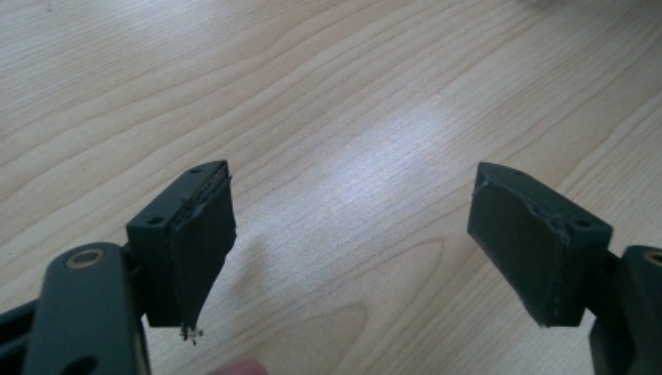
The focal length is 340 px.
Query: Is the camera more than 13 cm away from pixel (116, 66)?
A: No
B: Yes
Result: B: Yes
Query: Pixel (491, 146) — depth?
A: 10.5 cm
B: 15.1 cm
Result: B: 15.1 cm
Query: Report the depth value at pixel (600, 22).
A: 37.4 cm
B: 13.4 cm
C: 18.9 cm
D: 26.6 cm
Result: C: 18.9 cm
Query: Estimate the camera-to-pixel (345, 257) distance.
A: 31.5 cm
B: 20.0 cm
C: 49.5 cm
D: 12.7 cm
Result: D: 12.7 cm
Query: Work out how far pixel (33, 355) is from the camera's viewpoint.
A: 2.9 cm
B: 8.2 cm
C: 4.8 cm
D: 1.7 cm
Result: C: 4.8 cm
